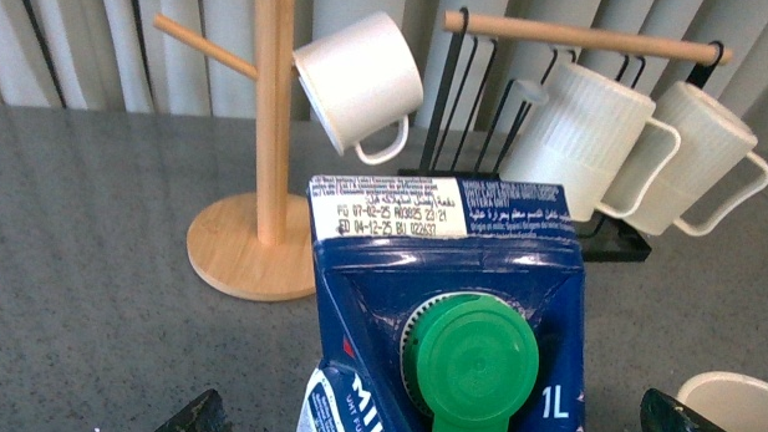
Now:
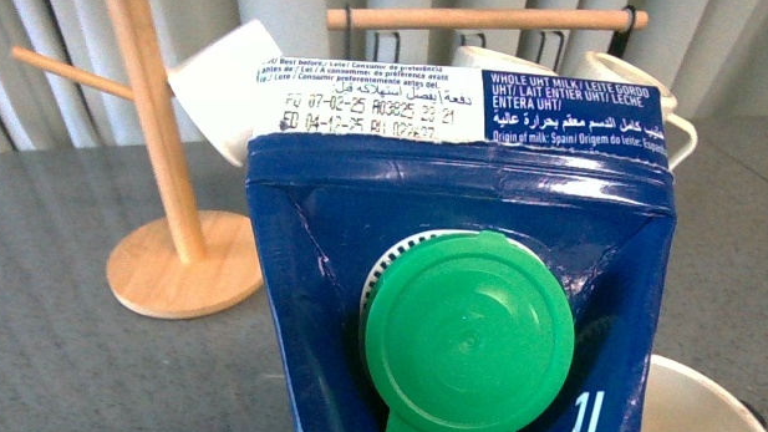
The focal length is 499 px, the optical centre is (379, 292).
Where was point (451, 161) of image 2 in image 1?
moved
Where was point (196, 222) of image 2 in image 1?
[284, 205]
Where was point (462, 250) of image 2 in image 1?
moved
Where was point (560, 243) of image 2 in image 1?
moved
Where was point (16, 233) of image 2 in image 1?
[82, 195]
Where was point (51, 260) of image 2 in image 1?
[122, 228]
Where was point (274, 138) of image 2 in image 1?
moved
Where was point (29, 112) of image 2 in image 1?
[88, 69]
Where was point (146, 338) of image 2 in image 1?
[231, 317]
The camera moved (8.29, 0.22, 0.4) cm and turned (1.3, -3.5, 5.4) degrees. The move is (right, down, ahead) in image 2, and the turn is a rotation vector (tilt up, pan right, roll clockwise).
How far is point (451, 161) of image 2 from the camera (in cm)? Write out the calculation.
In image 1: it moved, so can't triangulate
Depth by eye ≈ 7.6 cm
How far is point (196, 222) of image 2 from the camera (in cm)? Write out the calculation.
In image 1: (284, 205)
Lens distortion: small
With the camera's turn undone = (284, 205) rotated by (-1.3, 3.5, -5.4) degrees = (308, 225)
Shift in x = 308 - 196 = 112 px
Pixels from centre = 308 - 379 = -71 px
Depth = (focal length * move right - pixels from centre * move ahead) / shift = (499 * 8.29 - (-71) * 0.4) / 112 = (4136.71 - (-28.4)) / 112 = 4165.11 / 112 = 37.2 cm
